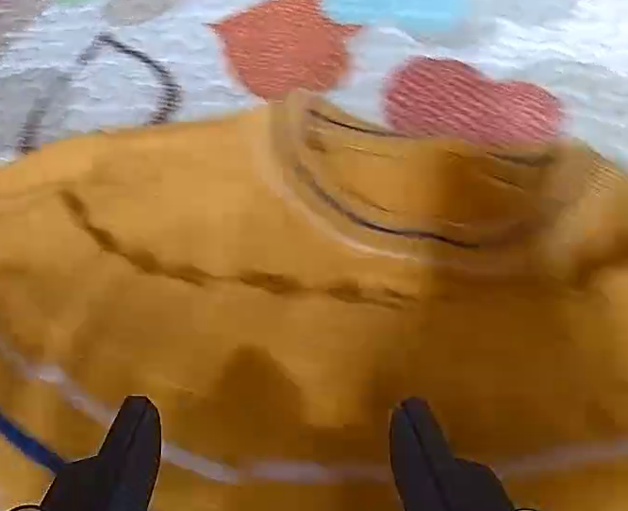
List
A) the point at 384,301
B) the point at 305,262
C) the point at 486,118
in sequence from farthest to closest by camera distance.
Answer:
the point at 486,118 > the point at 305,262 > the point at 384,301

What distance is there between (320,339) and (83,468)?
0.322 ft

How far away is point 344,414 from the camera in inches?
6.20

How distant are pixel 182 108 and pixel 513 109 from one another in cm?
17.3

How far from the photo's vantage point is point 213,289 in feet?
0.65

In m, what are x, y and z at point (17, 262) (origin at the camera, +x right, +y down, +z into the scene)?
(-0.119, 0.003, 0.212)

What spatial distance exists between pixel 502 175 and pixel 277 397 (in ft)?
0.39

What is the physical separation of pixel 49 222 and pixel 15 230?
1.6 cm

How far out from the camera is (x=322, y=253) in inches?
8.28

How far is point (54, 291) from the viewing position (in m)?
0.20

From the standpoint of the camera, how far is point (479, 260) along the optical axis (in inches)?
7.47

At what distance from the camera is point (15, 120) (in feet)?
1.07

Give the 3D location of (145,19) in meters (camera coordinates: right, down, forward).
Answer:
(-0.116, -0.166, 0.370)

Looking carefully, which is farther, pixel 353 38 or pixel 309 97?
pixel 353 38

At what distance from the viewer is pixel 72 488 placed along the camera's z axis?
0.08 metres

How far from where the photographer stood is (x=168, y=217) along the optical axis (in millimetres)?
235

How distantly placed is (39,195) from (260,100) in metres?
0.12

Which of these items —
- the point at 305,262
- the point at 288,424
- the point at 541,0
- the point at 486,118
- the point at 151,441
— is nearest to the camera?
the point at 151,441

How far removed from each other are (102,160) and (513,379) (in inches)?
8.25

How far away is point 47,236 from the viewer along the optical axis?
0.23m

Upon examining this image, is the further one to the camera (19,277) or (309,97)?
(309,97)

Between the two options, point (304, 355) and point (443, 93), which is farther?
point (443, 93)

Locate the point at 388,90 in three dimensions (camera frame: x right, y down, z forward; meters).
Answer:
(0.037, -0.082, 0.279)
